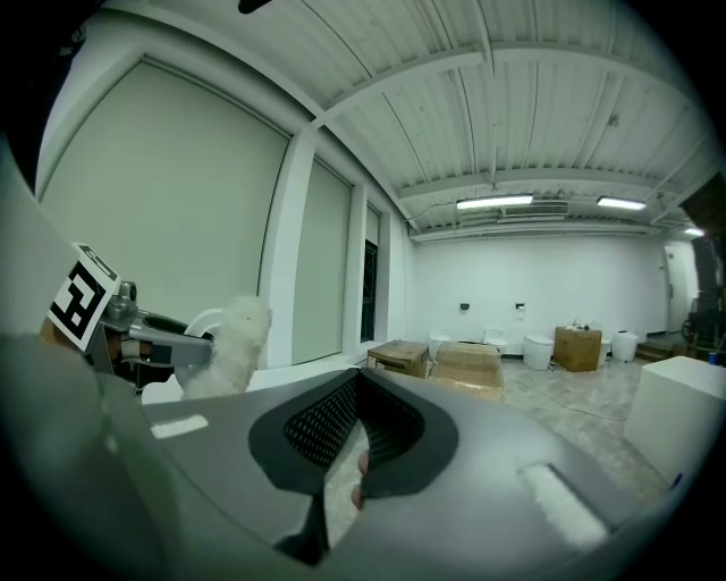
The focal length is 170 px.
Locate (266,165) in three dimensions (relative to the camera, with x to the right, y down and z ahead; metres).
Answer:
(-0.775, -1.031, 1.153)

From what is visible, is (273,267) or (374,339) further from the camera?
(374,339)

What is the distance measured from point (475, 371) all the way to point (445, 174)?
248.4 centimetres

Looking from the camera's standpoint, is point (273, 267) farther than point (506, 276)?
No

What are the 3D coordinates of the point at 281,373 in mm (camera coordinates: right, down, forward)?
(-511, 562, 1020)

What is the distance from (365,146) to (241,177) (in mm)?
1466

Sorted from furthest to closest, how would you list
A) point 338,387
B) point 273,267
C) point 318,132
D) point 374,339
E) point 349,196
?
1. point 374,339
2. point 349,196
3. point 318,132
4. point 273,267
5. point 338,387

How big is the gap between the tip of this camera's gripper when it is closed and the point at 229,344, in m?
0.133

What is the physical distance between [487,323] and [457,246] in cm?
167.3

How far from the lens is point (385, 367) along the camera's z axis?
60.02 inches

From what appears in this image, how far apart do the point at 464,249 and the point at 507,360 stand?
237.9cm

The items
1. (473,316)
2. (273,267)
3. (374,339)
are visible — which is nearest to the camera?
(273,267)

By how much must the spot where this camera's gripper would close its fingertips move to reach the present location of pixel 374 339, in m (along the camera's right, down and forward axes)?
(0.249, 0.738, 2.499)

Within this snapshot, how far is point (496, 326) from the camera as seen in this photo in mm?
2759

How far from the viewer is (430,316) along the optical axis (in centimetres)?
345.1

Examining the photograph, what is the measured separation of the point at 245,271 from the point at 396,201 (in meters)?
2.388

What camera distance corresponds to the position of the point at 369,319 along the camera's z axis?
268.4 cm

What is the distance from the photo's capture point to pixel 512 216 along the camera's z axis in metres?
2.285

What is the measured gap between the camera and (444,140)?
150.1 cm

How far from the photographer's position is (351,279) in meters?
1.954

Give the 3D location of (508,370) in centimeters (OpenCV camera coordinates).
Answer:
(243.4, 133.1, 213.5)

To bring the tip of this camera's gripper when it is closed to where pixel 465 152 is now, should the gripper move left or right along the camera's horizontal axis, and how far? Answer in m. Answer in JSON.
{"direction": "right", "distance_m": 1.319}

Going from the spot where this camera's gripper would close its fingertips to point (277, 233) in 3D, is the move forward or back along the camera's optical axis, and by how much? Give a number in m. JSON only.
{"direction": "forward", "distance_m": 1.012}

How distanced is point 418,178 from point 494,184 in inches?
41.93

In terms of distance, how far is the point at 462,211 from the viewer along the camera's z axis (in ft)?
9.364

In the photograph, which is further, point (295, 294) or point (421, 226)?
point (421, 226)

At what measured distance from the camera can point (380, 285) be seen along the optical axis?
2662 mm
